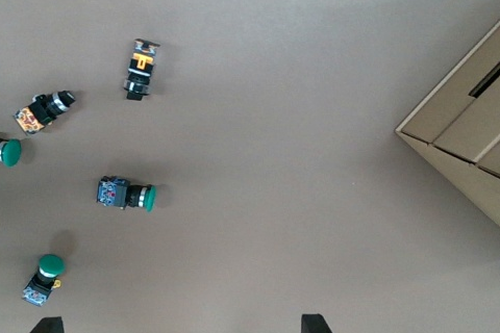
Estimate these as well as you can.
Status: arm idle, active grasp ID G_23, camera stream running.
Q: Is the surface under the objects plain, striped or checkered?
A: Plain, without a pattern
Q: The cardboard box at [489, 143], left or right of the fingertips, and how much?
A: right 29.4 cm
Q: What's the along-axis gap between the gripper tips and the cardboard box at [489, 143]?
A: around 24.4 cm
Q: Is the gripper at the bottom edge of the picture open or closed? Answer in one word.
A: Open
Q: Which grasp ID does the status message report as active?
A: The active grasp ID is G_23.
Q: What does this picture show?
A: Several small push-button or switch components lie scattered on a plain greyish-brown surface, with part of a cardboard box on the right and two dark gripper fingertips at the bottom edge.
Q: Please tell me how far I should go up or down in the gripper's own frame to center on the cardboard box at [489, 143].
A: up 6.4 cm
